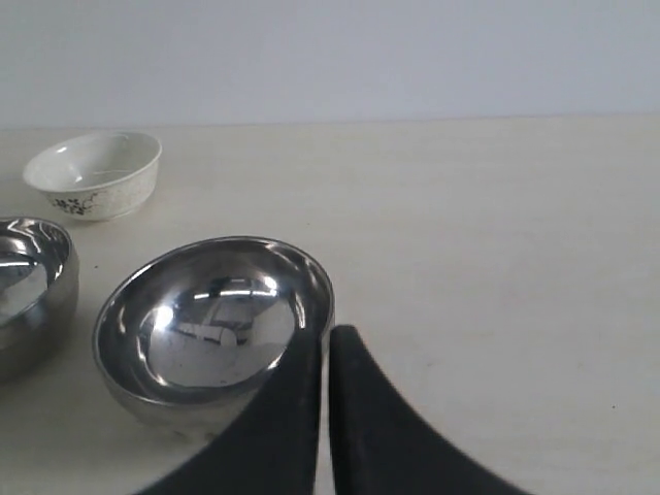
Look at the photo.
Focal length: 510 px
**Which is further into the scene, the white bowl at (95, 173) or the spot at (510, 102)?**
spot at (510, 102)

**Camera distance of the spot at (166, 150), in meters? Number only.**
0.642

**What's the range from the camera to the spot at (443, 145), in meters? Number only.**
0.613

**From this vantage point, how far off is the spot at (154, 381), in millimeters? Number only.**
281

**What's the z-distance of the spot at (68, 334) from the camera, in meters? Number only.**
0.378

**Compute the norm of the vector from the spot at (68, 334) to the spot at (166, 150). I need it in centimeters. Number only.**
31.7

